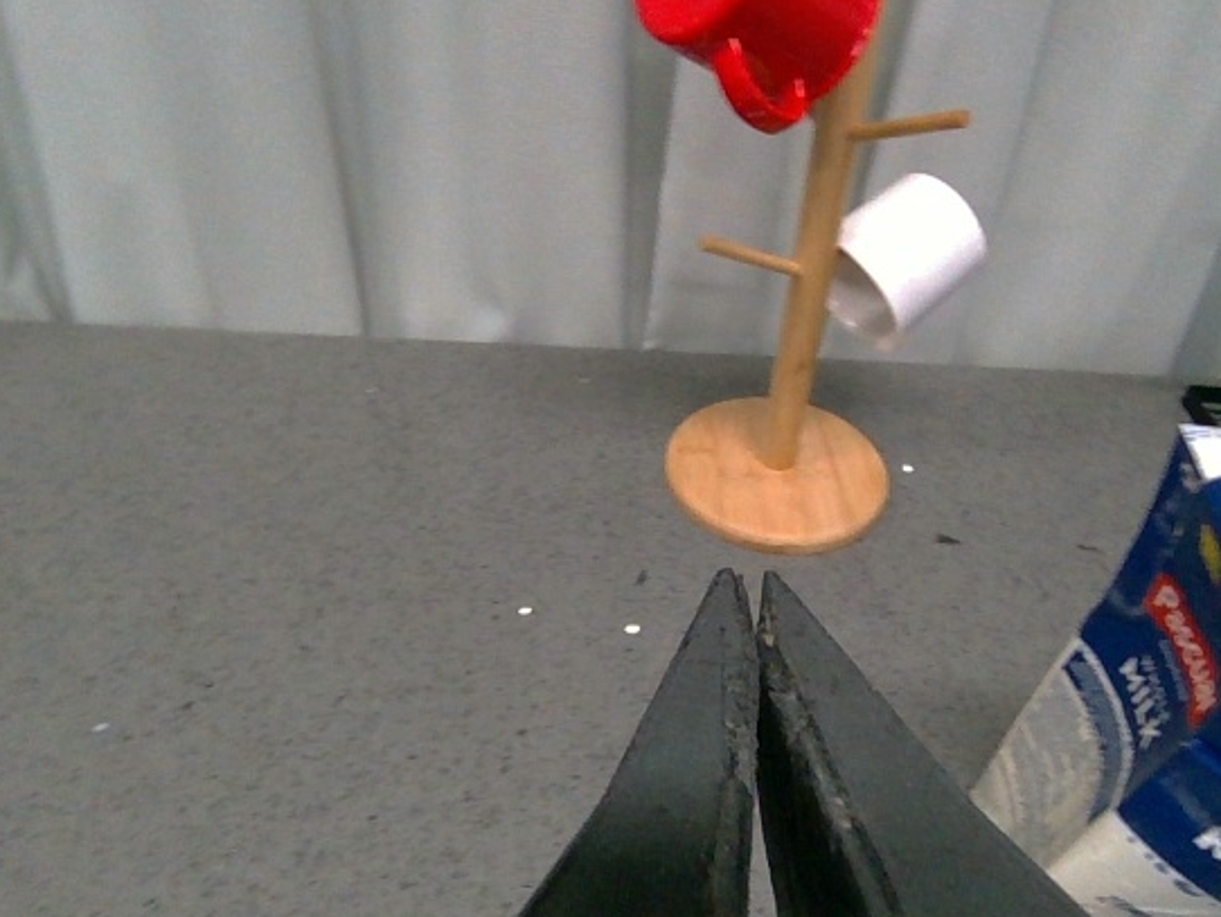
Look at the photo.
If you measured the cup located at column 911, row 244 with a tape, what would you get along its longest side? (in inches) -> 4 in end to end.
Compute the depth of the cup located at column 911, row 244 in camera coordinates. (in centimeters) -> It's 45 cm away.
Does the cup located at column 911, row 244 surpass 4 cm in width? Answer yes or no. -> yes
